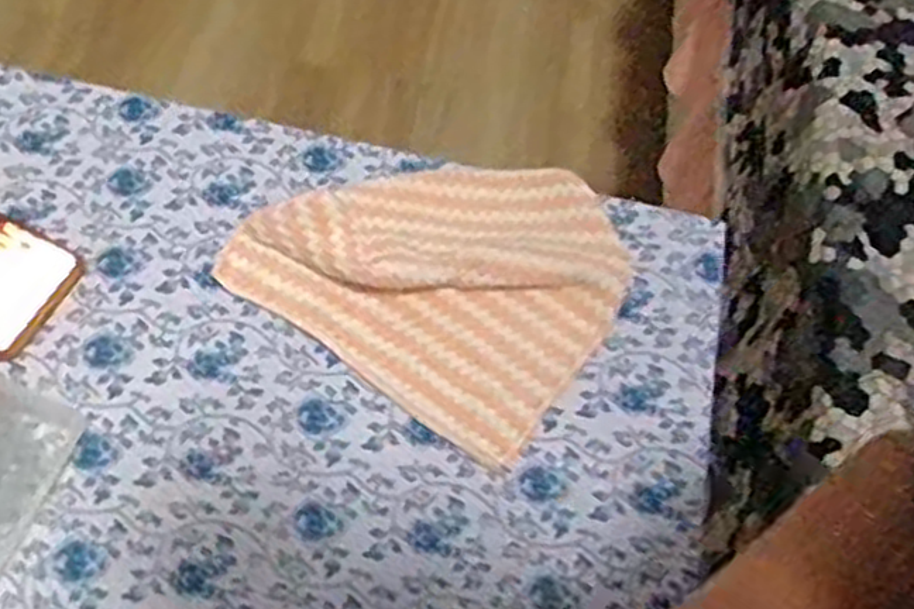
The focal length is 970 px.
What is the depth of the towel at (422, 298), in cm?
60.0
